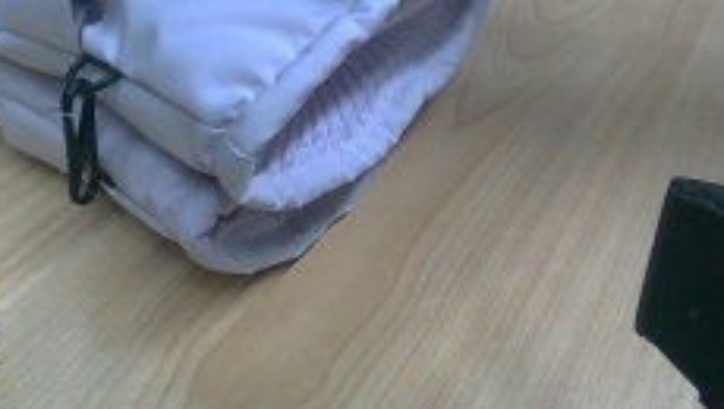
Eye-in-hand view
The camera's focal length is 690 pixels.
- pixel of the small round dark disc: small round dark disc not visible
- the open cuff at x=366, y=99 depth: 17 cm
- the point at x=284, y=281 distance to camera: 16 cm
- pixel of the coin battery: not in this picture
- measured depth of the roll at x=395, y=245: not in this picture
